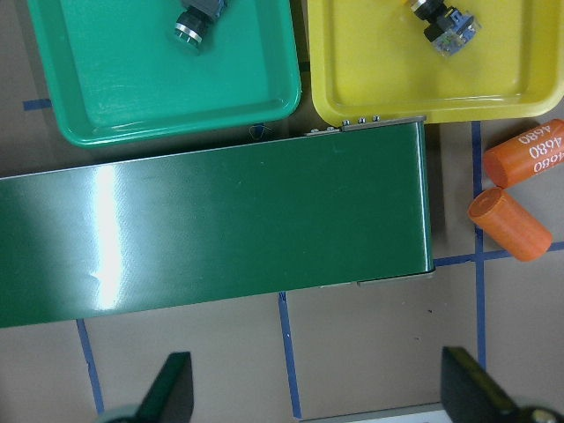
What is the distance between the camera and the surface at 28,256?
15.6in.
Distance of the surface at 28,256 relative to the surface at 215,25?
approx 11.8in
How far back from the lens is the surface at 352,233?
Around 15.8in.
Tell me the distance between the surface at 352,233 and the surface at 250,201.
4.1in or so.
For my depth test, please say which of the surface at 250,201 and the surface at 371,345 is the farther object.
The surface at 371,345 is deeper.
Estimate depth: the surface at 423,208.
Roughly 15.7in from the viewpoint.
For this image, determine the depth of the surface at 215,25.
It's roughly 16.7in from the lens.
